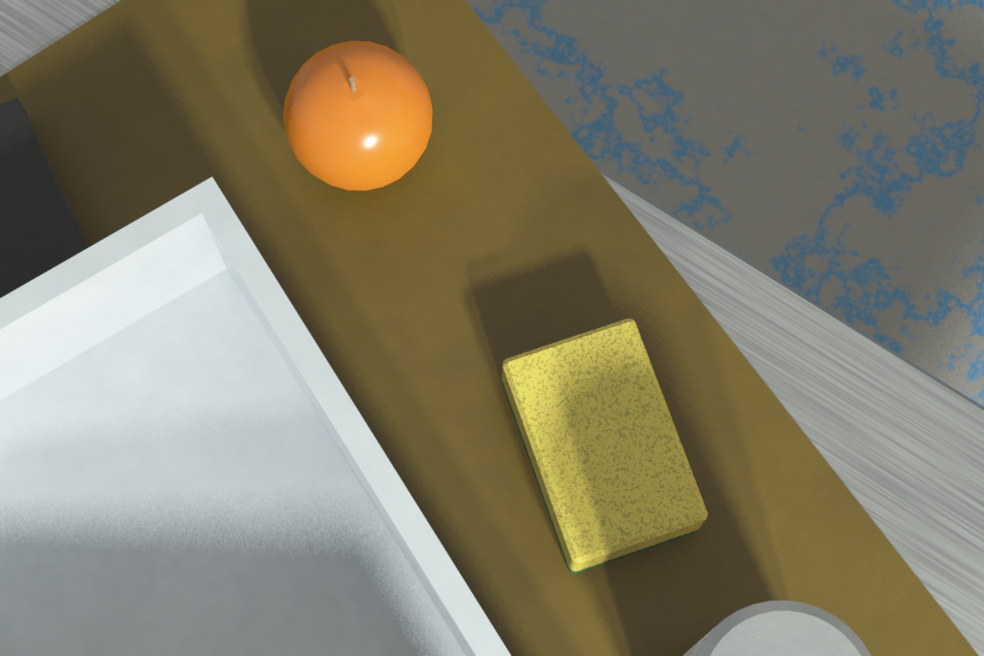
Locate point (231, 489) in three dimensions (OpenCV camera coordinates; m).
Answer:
(-0.107, 0.066, 0.754)

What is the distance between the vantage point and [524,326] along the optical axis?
77.6 centimetres

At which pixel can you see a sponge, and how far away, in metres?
[603,445], 0.730 metres

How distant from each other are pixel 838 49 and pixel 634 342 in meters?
0.858

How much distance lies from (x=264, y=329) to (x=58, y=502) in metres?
0.110

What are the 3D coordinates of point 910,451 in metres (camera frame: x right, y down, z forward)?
(0.174, 0.051, 0.765)

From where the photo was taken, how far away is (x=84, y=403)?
2.504 ft

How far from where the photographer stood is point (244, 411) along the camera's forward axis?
763 millimetres

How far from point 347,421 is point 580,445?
9.9 centimetres

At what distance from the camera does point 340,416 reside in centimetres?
68.9

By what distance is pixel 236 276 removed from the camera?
2.415 ft

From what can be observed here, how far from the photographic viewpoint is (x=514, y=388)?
2.416 ft

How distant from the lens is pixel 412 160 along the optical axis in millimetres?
763

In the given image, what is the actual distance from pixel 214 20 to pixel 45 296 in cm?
17.4

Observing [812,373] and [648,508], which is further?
[812,373]

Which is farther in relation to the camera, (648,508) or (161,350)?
(161,350)

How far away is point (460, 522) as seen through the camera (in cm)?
75.4
